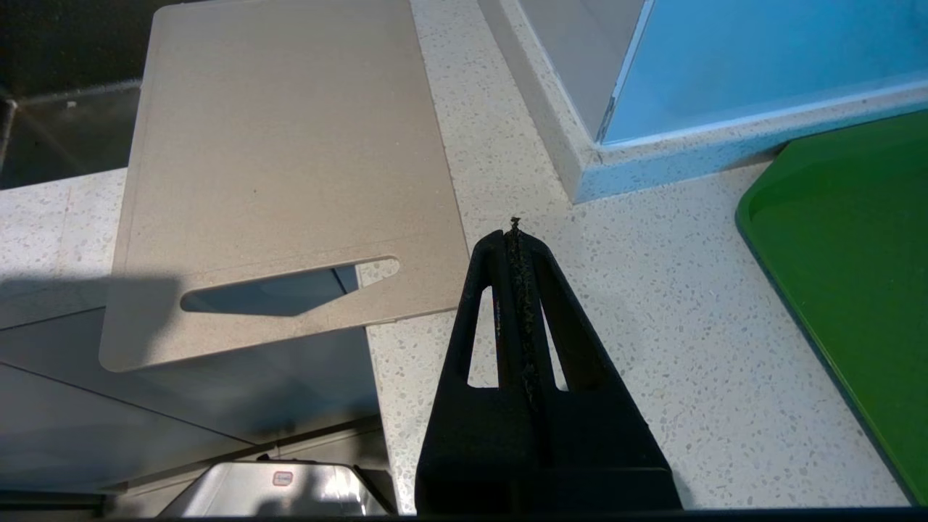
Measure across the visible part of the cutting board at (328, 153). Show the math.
Physical size ≈ 25.1 cm
Edges: (125, 192), (439, 133)
Size in pixels = √((439 - 125)² + (192 - 133)²) = 319 px
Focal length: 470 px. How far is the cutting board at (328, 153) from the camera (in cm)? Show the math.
Depth = focal length · physical size / size in pixels = 470 · 25.1 / 319 = 37.0 cm
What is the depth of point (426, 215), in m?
0.354
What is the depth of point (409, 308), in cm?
31.9
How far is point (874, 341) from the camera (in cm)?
30.9
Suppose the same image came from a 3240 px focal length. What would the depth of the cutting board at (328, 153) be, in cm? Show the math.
Depth = focal length · physical size / size in pixels = 3240 · 25.1 / 319 = 254.9 cm
